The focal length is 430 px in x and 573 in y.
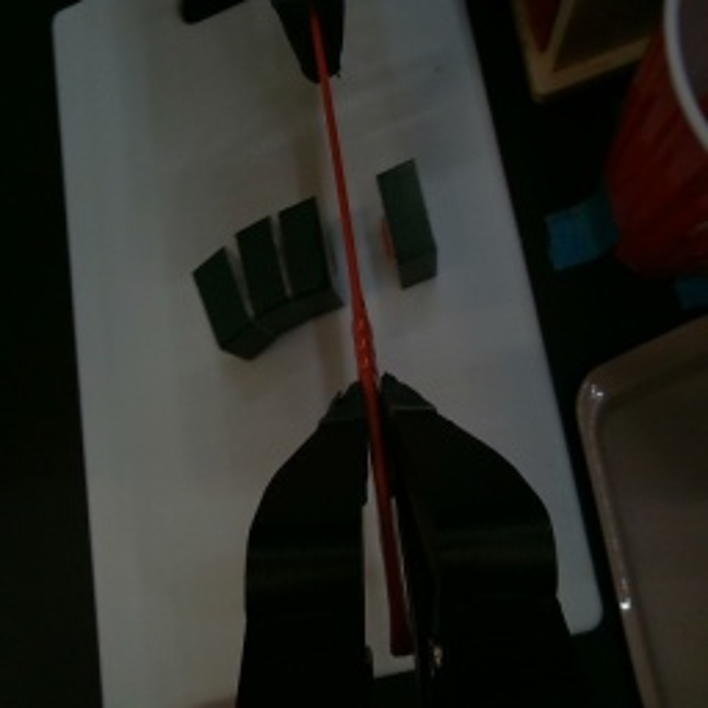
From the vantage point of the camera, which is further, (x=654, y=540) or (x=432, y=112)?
(x=432, y=112)

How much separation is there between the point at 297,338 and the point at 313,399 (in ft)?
0.10

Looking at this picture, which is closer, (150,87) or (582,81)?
(582,81)

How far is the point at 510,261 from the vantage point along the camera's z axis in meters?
0.24

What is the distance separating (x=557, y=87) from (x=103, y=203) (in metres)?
0.29

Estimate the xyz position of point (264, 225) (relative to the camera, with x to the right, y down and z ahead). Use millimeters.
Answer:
(-47, -49, 220)

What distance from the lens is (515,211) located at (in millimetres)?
242

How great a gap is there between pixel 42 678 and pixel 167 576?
3.59 inches

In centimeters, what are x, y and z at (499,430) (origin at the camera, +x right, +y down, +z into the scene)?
(7.6, 3.0, 23.0)

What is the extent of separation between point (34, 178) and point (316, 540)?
335 mm

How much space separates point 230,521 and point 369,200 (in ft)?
0.53

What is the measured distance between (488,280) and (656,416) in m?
0.10

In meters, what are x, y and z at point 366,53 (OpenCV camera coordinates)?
(0.006, -0.140, 0.268)

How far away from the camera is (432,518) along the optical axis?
0.249 feet

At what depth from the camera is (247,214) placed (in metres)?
0.27

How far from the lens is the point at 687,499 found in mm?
211

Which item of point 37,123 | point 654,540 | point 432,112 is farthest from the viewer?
point 37,123

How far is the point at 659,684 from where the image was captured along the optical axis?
20.3 centimetres

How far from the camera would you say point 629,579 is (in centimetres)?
20.6

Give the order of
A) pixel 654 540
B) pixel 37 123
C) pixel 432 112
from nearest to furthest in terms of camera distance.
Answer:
pixel 654 540 → pixel 432 112 → pixel 37 123

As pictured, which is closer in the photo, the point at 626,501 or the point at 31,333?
the point at 626,501

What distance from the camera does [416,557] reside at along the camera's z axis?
108mm

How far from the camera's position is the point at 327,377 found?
0.25m
